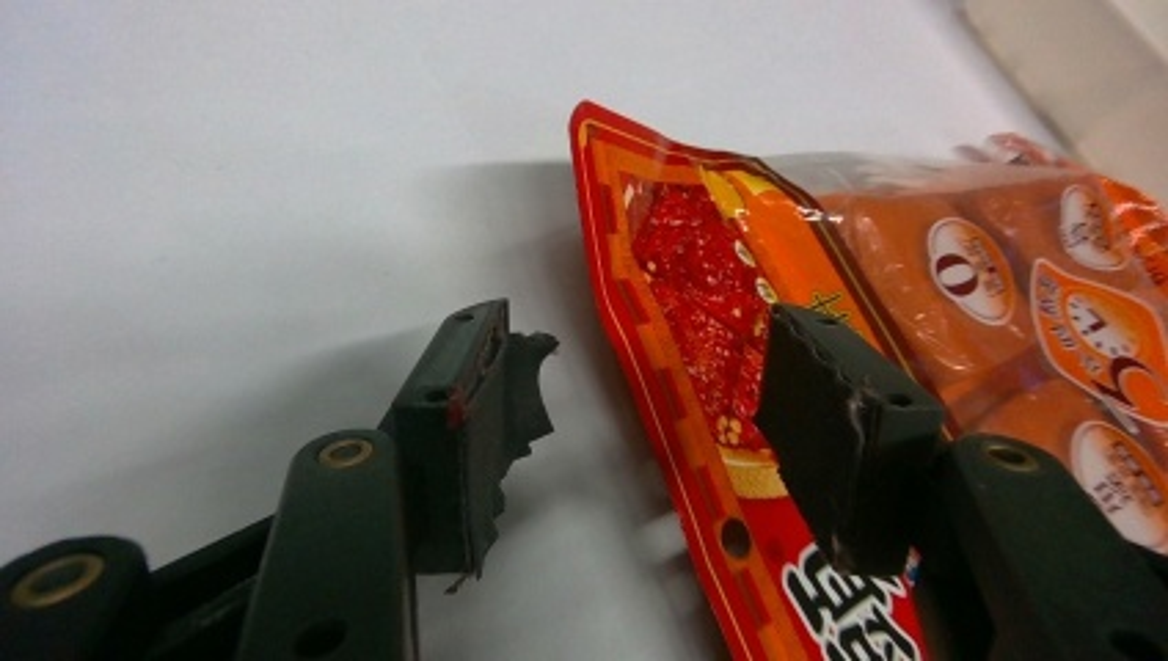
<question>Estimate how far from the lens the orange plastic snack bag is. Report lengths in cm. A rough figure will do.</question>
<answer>19 cm.</answer>
